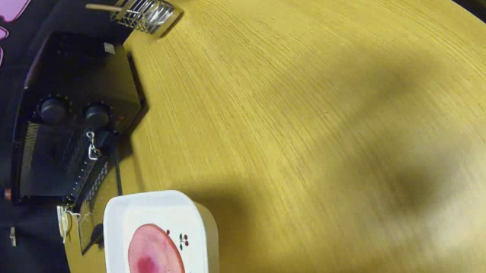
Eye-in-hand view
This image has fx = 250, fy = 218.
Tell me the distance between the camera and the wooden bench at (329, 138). Roughly 0.19 meters
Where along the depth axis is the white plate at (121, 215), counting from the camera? Roughly 0.21 meters
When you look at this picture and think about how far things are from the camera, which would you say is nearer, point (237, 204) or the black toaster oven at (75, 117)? Point (237, 204)
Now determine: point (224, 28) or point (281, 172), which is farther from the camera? Point (224, 28)
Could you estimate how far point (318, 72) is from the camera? Roughly 0.20 meters
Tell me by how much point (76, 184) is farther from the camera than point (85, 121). Roughly 0.12 meters
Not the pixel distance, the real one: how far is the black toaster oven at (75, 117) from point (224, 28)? Roughly 0.23 meters
